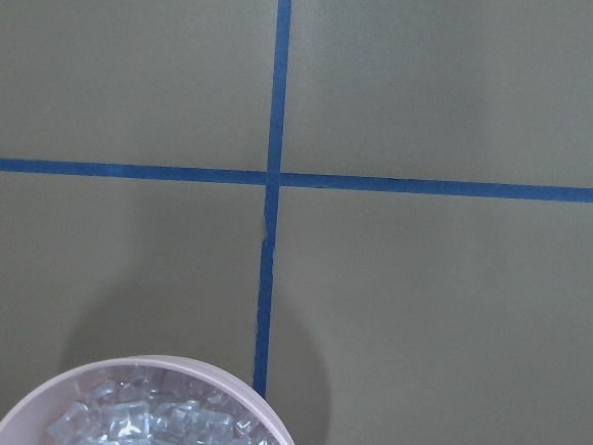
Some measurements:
Input: Straight-line distance, pixel (30, 91) to pixel (217, 267), in centimeters?
Output: 20.2 cm
Input: Quick one: depth of pixel (30, 91), in centimeters?
Output: 36.6 cm
Input: Tell me the distance from the viewpoint to pixel (529, 17). (Unit: centimeters)
Output: 33.7 cm
Input: Along the viewing direction, how far away is pixel (104, 389), in centimeters?
Output: 31.6 cm
Input: Give the depth of pixel (121, 274) relative to the camera. (Unit: centimeters)
Output: 36.0 cm
Input: So how far away from us is pixel (470, 355) in this picture, in centimeters?
Output: 34.0 cm
